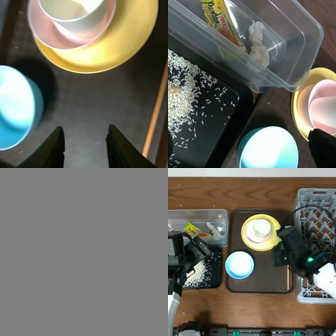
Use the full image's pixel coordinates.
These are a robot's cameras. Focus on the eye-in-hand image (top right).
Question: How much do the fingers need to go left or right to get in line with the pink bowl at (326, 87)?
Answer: My estimate is 19.5 centimeters right.

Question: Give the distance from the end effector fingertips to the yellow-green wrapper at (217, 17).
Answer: 23.8 centimeters from the fingertips.

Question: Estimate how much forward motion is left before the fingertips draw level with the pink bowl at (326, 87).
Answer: 23.1 centimeters or so.

